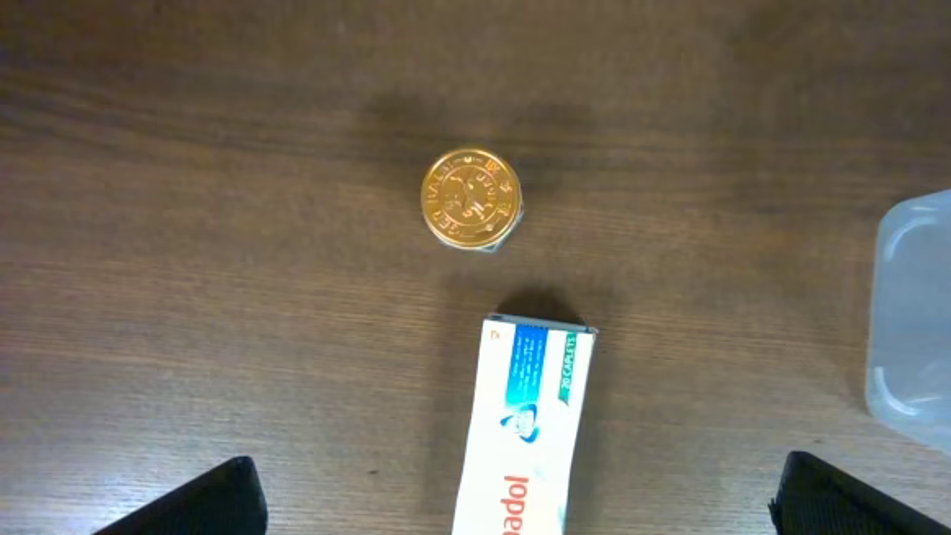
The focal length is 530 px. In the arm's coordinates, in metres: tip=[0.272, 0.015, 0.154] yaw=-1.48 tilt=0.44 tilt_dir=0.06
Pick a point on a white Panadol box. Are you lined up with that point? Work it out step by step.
White Panadol box: pixel (532, 367)
Going straight down, the gripper lands at: (518, 371)
Gap right in the picture ≈ 0.006 m
Gap up in the picture ≈ 0.001 m
Picture right, in the arm's axes = (cos(yaw), sin(yaw)) = (cos(-1.48), sin(-1.48)) = (0.091, -0.996)
Picture up, in the arm's axes = (-sin(yaw), cos(yaw)) = (0.996, 0.091)
Move = gap right * picture right + gap up * picture up = 0.006 * (0.091, -0.996) + 0.001 * (0.996, 0.091) = (0.002, -0.006) m
Goal = tip + move = (0.272, 0.015) + (0.002, -0.006) = (0.274, 0.009) m
Distance to move = sqrt(0.002^2 + (-0.006)^2) = 0.006 m
Lined up (within 0.02 m)? 0.006 < 0.02, so yes
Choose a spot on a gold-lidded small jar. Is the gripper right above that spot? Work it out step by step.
Gold-lidded small jar: pixel (470, 185)
Going straight down, the gripper lands at: (518, 371)
Gap right in the picture ≈ -0.019 m
Gap up in the picture ≈ 0.075 m
Picture right, in the arm's axes = (cos(yaw), sin(yaw)) = (cos(-1.48), sin(-1.48)) = (0.091, -0.996)
Picture up, in the arm's axes = (-sin(yaw), cos(yaw)) = (0.996, 0.091)
Move = gap right * picture right + gap up * picture up = -0.019 * (0.091, -0.996) + 0.075 * (0.996, 0.091) = (0.073, 0.026) m
Goal = tip + move = (0.272, 0.015) + (0.073, 0.026) = (0.345, 0.041) m
Distance to move = sqrt(0.073^2 + 0.026^2) = 0.077 m
Lined up (within 0.02 m)? 0.077 >= 0.02, so no
